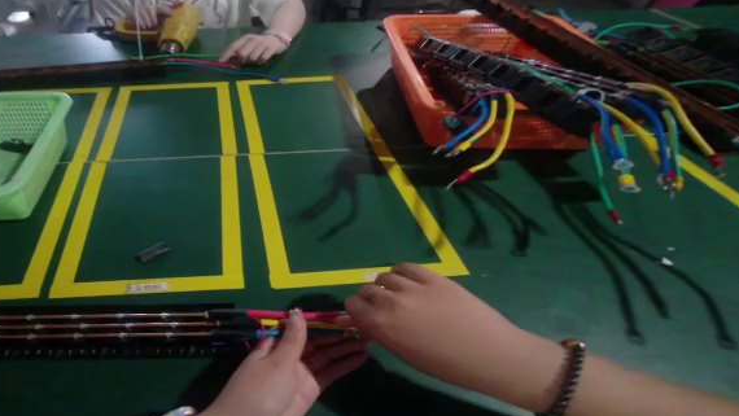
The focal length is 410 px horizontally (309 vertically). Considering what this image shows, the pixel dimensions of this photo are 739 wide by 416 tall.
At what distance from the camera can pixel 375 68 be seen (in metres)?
0.81

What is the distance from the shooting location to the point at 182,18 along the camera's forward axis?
0.75 metres

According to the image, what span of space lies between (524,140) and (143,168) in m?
0.53

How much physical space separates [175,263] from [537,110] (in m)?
0.42

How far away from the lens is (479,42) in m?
0.86

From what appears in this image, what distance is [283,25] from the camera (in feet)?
2.69

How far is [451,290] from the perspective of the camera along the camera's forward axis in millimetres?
308

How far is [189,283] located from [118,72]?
57.2 centimetres

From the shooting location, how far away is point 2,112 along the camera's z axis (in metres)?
0.44

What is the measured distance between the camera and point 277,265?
0.41 m

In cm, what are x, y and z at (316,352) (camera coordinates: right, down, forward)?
(-4.4, 15.8, 33.4)

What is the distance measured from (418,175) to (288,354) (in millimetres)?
362

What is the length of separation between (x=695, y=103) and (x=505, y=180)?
188mm

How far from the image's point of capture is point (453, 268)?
460 mm

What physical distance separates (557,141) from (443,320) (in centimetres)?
47.8

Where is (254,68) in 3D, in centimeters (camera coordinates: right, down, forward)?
(-21.4, -34.8, 74.5)

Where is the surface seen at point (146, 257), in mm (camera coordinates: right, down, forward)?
(-226, 68, 373)

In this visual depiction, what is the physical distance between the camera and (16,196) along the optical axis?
0.34 meters
